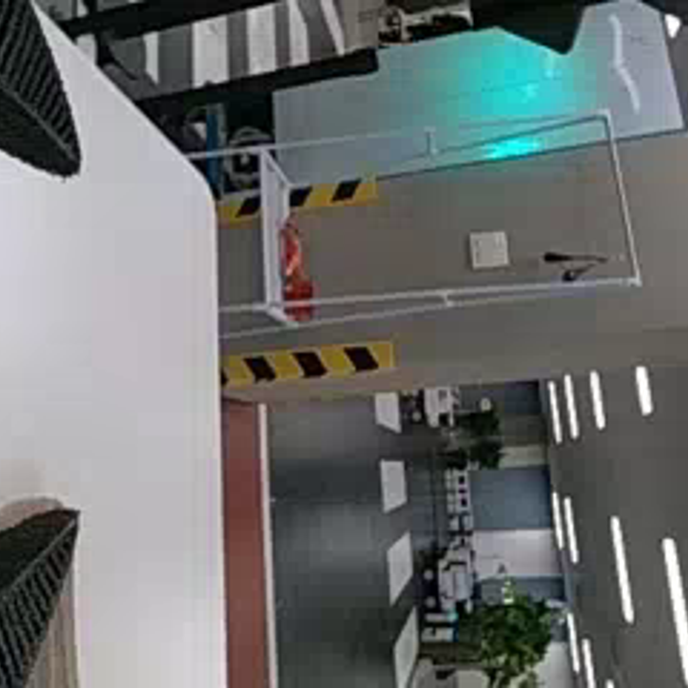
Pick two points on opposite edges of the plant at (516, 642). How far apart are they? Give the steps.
Actual span ~ 113.1 cm
Opposite edges: (465, 625), (546, 652)
Span in pixels = sqrt((546 - 465)**2 + (652 - 625)**2) = 85 px
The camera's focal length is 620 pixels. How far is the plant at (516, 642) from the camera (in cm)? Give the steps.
Depth = focal length * actual span / span in pixels = 620 * 113.1 / 85 = 825.0 cm
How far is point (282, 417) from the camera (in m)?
3.621
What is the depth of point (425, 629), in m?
8.696
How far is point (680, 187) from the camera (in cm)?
206.1
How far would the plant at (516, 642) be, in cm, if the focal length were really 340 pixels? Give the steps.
Depth = focal length * actual span / span in pixels = 340 * 113.1 / 85 = 452.4 cm
